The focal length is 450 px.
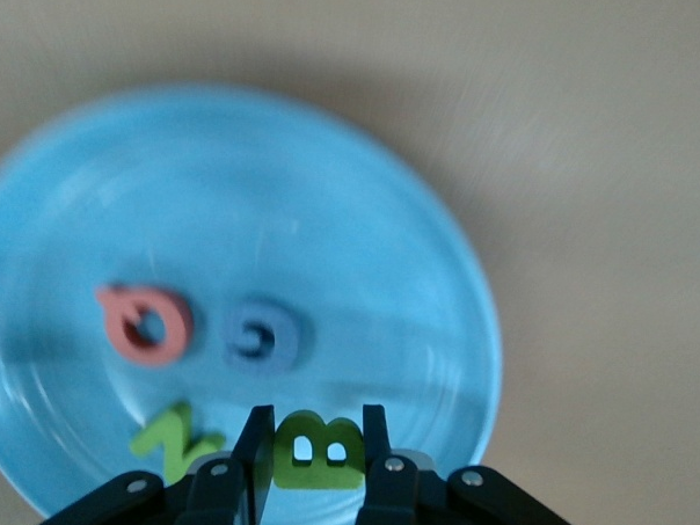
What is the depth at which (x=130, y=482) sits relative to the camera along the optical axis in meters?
0.106

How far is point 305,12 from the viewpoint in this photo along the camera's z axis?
0.479 ft

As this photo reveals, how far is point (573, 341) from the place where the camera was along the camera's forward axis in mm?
174

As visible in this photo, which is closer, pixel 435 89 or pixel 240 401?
pixel 435 89

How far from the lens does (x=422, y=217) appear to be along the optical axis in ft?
0.468

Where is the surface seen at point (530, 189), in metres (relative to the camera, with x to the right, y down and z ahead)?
(0.064, -0.026, 0.159)

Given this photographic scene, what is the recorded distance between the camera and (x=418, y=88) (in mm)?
151

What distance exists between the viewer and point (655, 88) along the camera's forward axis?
0.488ft

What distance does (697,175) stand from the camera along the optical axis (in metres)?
0.156

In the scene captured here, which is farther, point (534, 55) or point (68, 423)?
point (68, 423)

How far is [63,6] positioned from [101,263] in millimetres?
87

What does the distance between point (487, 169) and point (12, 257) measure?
0.171 meters

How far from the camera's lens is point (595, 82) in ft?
0.489

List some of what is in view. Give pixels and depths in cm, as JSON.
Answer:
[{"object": "blue plate", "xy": [356, 208], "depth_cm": 14.9}]

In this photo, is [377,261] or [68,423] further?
[68,423]

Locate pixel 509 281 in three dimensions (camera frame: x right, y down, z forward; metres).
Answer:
(0.060, 0.007, 0.168)

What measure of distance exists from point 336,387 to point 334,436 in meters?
0.029

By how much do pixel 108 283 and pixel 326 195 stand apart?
0.089 metres
